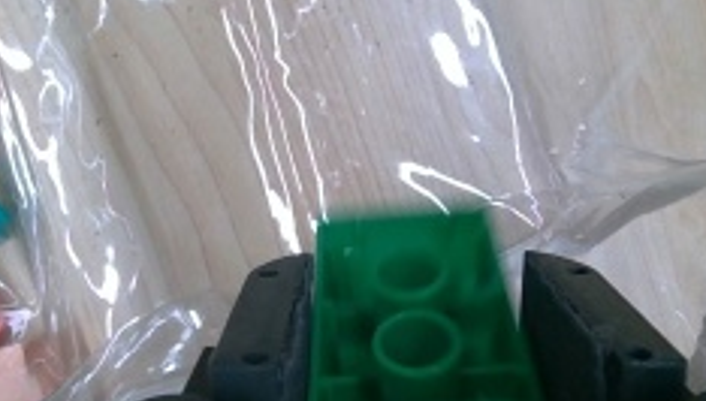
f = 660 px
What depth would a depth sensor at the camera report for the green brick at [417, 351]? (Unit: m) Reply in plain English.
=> 0.092 meters.
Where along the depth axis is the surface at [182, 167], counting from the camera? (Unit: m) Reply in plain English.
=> Roughly 0.243 meters from the viewpoint.
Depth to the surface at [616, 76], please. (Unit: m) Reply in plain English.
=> The depth is 0.269 meters.
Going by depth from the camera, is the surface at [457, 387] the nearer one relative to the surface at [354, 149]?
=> yes
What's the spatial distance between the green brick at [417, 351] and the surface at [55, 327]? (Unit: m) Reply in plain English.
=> Best guess: 0.184 meters.
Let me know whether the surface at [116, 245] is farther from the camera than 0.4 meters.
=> no
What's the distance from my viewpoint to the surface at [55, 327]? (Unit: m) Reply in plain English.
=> About 0.233 meters.
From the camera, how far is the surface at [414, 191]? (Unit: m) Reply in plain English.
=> Approximately 0.253 meters.
